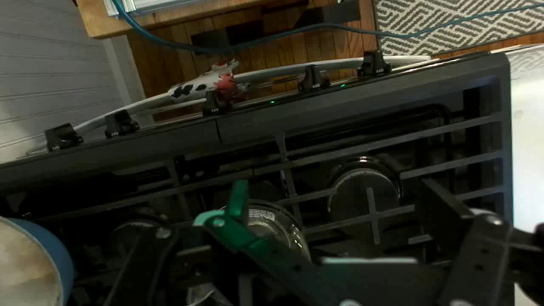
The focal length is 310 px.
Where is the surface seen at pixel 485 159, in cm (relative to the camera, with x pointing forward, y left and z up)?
(42.7, -29.0, -0.6)

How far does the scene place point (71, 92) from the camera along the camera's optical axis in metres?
0.889

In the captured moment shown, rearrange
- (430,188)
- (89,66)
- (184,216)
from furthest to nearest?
1. (89,66)
2. (184,216)
3. (430,188)

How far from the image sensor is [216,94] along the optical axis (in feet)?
1.611

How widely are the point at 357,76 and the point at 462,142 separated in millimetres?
178

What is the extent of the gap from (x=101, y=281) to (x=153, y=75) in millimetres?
1057

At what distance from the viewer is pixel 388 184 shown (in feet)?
1.495

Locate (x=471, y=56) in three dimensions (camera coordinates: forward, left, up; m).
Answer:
(0.402, -0.256, 0.127)

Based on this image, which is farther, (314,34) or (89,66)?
(314,34)

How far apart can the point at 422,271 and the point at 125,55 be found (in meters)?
1.411

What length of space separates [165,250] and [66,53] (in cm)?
104.0

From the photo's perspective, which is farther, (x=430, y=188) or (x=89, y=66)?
(x=89, y=66)

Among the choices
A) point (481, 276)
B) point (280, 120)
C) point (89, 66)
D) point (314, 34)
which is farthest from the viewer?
point (314, 34)

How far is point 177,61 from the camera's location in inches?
52.67

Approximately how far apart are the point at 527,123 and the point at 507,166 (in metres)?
0.072

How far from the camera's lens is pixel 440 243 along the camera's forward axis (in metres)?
0.136

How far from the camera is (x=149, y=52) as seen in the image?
1327 millimetres

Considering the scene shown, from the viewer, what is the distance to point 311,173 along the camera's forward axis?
45.3 centimetres

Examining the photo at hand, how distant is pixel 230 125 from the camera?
397 mm

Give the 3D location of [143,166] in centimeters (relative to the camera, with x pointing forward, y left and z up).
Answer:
(43.2, 18.0, -1.6)

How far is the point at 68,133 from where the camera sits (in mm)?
461

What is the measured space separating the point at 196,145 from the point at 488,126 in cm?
38.8
